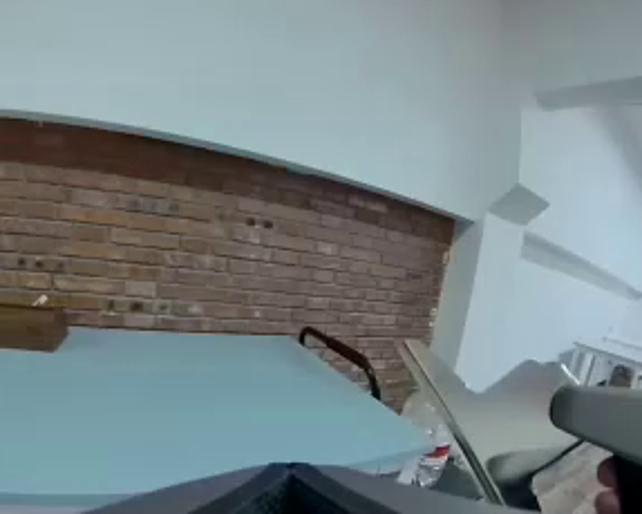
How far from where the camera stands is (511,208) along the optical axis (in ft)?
5.471

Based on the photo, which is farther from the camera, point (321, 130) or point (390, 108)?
point (390, 108)

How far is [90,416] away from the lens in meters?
0.507

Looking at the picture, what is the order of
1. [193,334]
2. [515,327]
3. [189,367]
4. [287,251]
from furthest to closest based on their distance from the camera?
[515,327], [287,251], [193,334], [189,367]

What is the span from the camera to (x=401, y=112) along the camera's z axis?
4.497 ft

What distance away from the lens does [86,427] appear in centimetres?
47.0

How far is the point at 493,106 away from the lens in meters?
1.669

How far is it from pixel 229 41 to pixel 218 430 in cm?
113.4

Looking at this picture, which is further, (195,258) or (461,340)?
(461,340)

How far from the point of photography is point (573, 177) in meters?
2.151

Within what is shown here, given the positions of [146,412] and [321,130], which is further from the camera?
[321,130]

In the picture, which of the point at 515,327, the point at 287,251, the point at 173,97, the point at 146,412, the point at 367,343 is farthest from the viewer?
the point at 515,327

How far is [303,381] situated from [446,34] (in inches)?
65.98

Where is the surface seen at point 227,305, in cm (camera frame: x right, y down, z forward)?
(-35.1, 17.8, 121.5)

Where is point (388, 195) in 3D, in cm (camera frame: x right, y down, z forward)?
(29.1, -26.8, 146.2)

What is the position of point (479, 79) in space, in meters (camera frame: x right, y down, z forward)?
(0.826, -0.930, 1.614)

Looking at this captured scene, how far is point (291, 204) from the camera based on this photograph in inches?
51.87

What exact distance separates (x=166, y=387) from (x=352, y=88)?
1.199m

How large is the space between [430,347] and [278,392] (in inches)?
48.90

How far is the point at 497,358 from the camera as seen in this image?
6.146ft

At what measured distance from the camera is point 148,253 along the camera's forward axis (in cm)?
105.8

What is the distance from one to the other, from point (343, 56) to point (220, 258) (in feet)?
2.919

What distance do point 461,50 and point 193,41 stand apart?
129.4cm
